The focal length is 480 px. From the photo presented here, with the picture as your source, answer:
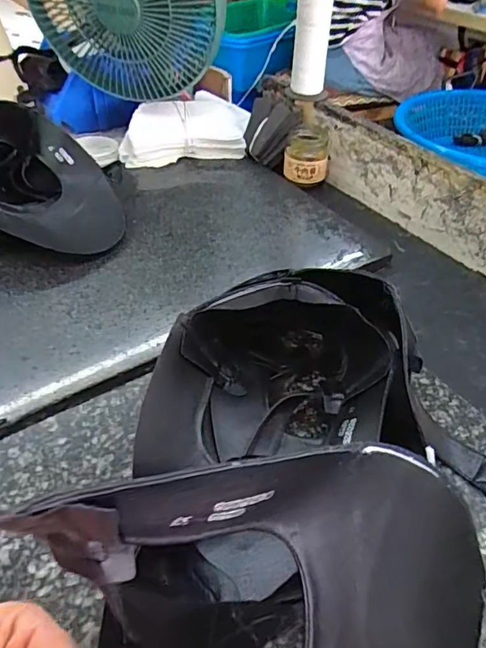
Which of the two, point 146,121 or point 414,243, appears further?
point 146,121

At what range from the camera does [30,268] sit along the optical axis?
0.515 meters

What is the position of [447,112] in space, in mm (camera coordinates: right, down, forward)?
(661, -683, 1525)

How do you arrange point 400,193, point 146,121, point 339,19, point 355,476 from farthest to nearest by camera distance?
point 339,19
point 146,121
point 400,193
point 355,476

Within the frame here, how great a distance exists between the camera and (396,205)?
62.4 cm

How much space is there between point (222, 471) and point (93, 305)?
367 millimetres

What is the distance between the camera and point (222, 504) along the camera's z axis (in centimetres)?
15.6

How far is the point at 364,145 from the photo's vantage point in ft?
2.053

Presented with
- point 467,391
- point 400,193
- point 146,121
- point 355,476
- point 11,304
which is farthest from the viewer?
point 146,121

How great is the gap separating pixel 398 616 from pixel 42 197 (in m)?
0.561

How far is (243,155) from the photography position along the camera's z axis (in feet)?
2.356

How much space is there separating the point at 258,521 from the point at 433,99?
164.1 centimetres

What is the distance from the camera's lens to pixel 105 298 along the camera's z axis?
482mm

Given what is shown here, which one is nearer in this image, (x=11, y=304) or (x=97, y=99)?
(x=11, y=304)

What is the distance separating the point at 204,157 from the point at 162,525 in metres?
0.639

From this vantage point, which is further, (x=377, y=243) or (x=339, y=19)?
(x=339, y=19)

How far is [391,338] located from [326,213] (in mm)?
325

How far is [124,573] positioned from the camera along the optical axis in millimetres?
174

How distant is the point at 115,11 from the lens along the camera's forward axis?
1.910ft

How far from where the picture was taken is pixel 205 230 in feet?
1.884

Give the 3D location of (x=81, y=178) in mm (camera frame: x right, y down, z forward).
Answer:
(-180, -163, 547)

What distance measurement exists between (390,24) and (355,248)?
1476 millimetres

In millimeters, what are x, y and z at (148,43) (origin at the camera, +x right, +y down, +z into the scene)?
(-123, -368, 635)
